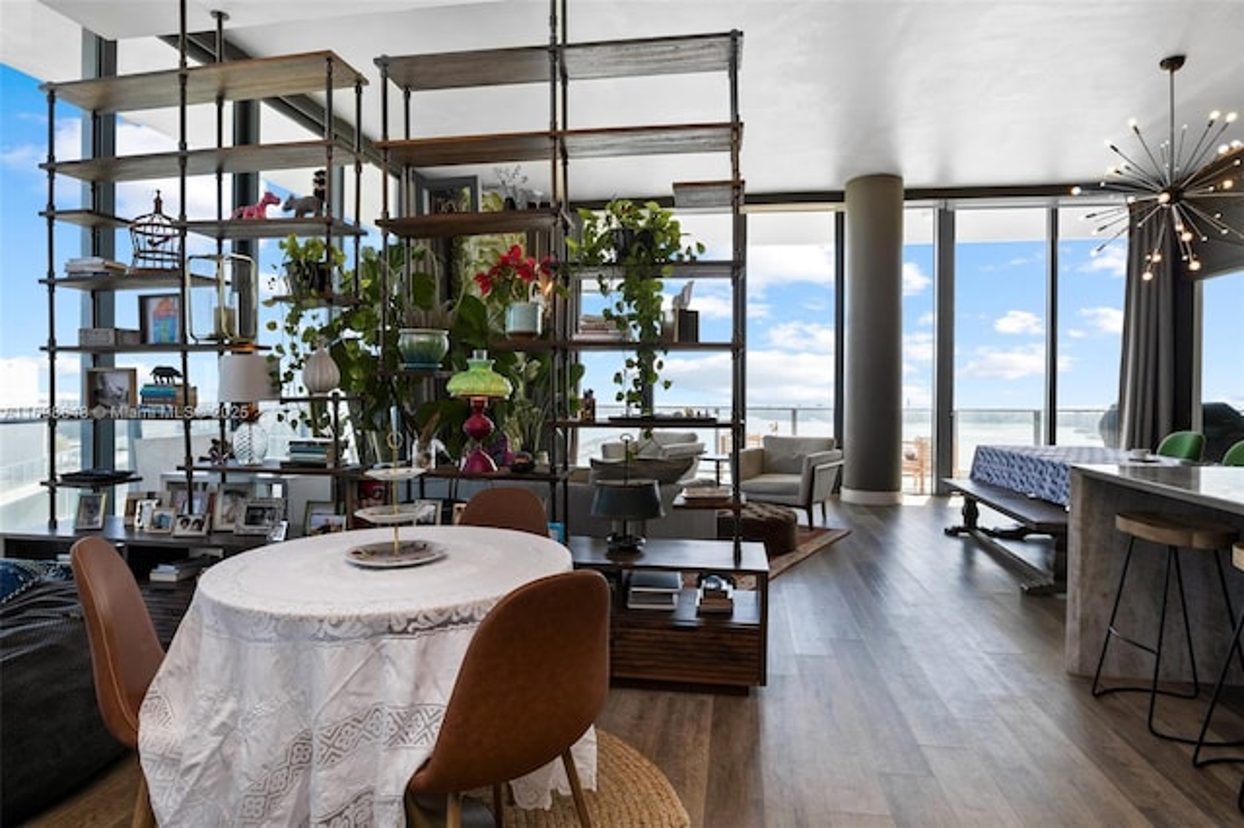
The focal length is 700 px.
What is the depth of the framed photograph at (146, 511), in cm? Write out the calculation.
Edge pixels: (152, 492), (137, 530)
True size ≈ 19.6 cm
Size in the image = √((152 − 137)² + (530 − 492)²) = 41 px
Depth = focal length × true size ÷ size in the image = 700 × 19.6 ÷ 41 = 334.6 cm
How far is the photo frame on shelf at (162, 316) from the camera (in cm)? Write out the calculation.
Edge pixels: (159, 294), (159, 345)
True size ≈ 25.0 cm
Size in the image = 345 − 294 = 51 px
Depth = focal length × true size ÷ size in the image = 700 × 25.0 ÷ 51 = 343.1 cm
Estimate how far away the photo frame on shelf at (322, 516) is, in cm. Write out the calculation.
Edge pixels: (303, 518), (346, 519)
True size ≈ 20.6 cm
Size in the image = √((346 − 303)² + (519 − 518)²) = 43 px
Depth = focal length × true size ÷ size in the image = 700 × 20.6 ÷ 43 = 335.3 cm
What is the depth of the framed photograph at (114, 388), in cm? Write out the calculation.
Edge pixels: (85, 389), (138, 389)
True size ≈ 26.5 cm
Size in the image = 138 − 85 = 53 px
Depth = focal length × true size ÷ size in the image = 700 × 26.5 ÷ 53 = 350.0 cm
